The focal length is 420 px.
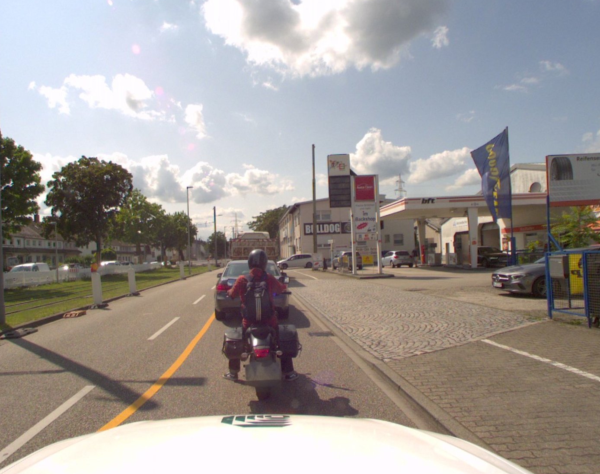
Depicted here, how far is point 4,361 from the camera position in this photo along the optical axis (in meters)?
6.23

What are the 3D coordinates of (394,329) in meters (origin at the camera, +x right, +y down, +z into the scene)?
(1.76, 1.79, 8.34)

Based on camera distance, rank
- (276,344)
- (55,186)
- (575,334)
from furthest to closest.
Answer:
(55,186) → (575,334) → (276,344)

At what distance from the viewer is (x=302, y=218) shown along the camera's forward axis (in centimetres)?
5022

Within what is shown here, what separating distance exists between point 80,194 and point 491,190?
37.0m

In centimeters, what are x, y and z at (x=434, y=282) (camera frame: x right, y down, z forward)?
(595, 208, 1994)

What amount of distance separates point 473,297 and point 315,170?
85.0 ft

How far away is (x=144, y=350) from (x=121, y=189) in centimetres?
3765

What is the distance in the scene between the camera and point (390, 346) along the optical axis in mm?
7028

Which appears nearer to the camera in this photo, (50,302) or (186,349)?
(186,349)

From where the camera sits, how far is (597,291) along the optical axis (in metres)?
7.97

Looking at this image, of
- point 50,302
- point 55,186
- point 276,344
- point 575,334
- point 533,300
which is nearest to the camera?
point 276,344

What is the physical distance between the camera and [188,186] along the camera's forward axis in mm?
40987

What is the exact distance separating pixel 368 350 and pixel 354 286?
1162cm

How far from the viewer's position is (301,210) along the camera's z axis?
1977 inches

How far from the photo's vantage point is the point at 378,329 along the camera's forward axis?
331 inches

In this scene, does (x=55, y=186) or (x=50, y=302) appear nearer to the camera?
(x=50, y=302)

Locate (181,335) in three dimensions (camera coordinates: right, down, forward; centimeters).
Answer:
(-242, 195, 813)

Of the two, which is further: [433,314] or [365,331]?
[433,314]

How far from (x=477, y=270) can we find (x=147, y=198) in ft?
155

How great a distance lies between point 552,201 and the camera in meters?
8.94

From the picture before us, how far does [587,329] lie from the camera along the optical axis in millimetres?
7662

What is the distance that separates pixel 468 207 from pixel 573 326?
23681 millimetres
